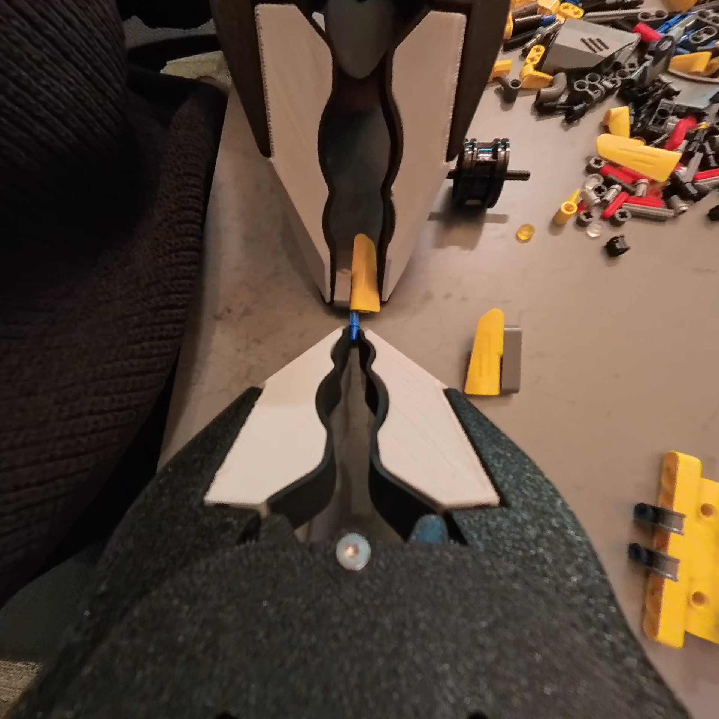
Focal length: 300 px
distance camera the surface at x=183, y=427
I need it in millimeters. 154 mm
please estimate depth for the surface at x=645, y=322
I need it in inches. 5.7 in
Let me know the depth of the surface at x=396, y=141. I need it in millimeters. 118 mm
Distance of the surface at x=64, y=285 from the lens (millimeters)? 115 mm
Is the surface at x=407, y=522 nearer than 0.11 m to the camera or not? Yes
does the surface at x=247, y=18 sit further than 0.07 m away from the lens Yes
